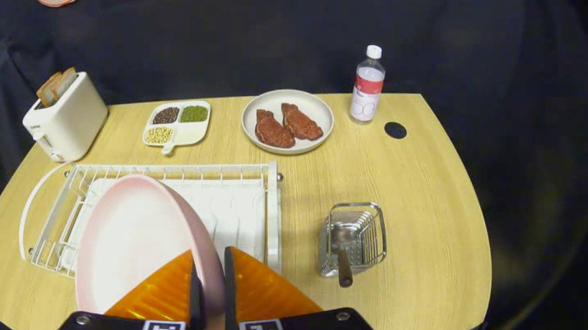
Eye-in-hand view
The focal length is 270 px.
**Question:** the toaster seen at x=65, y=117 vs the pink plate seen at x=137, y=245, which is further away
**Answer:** The toaster, it's more distant.

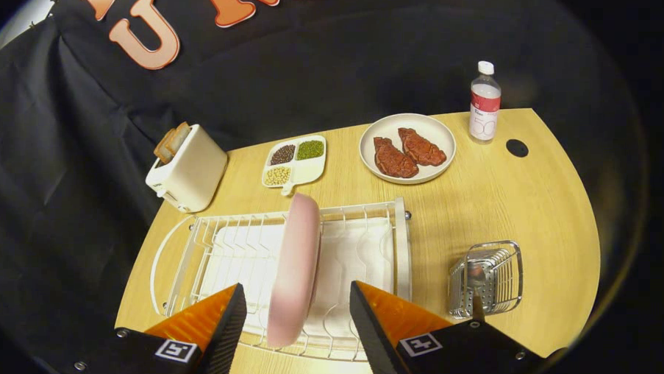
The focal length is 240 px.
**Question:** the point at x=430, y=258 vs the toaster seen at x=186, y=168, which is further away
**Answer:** The toaster seen at x=186, y=168, it's more distant.

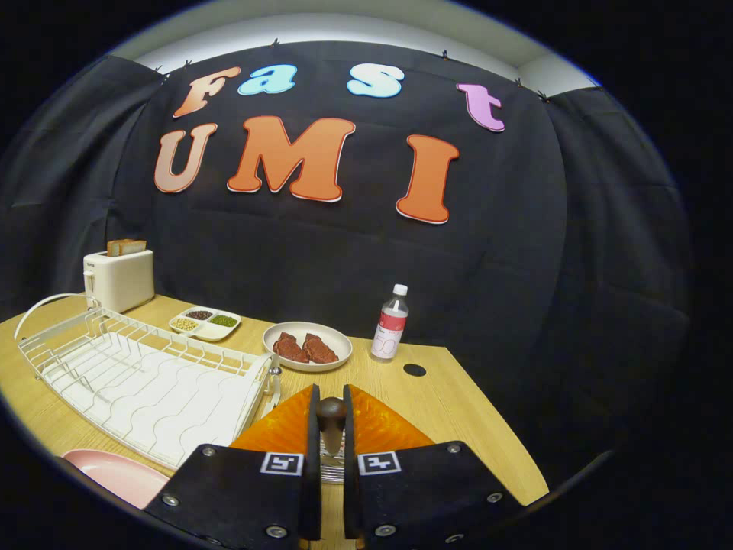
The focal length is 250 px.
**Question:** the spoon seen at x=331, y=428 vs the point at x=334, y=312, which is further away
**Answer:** The point at x=334, y=312, it's more distant.

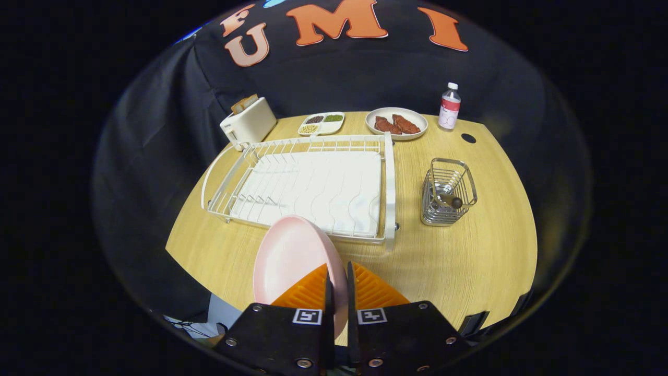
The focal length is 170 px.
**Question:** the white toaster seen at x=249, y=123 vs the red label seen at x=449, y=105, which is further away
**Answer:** The white toaster, it's more distant.

